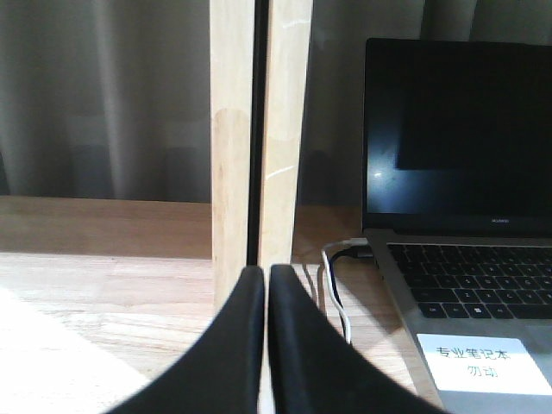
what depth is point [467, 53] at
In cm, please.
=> 44.5 centimetres
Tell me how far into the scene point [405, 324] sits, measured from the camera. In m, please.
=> 0.320 metres
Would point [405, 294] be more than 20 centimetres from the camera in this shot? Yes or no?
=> Yes
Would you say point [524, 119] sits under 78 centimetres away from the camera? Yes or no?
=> Yes
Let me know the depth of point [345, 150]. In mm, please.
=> 570 millimetres
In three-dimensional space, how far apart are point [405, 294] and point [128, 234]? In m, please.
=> 0.301 metres
